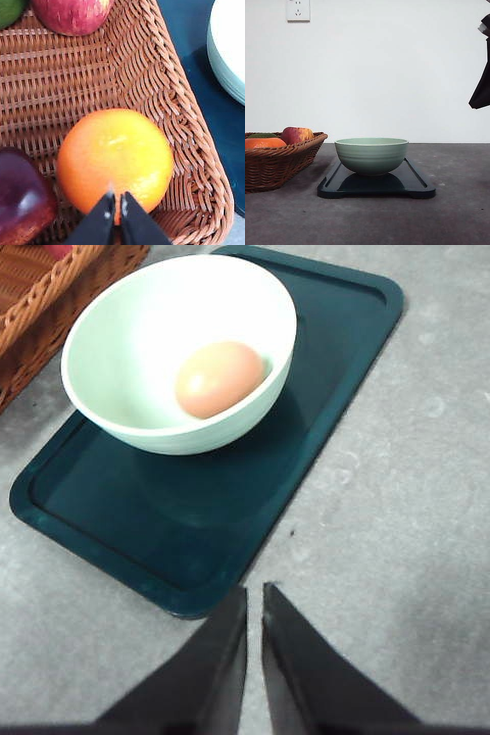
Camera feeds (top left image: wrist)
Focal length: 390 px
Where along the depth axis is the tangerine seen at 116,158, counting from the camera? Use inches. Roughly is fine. approximately 9 in
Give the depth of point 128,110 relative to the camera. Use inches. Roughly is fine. approximately 10 in
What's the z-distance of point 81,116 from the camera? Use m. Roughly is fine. approximately 0.31 m
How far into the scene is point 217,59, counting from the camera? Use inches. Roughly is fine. approximately 12 in
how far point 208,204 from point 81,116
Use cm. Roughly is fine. approximately 12 cm
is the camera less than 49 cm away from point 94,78 yep
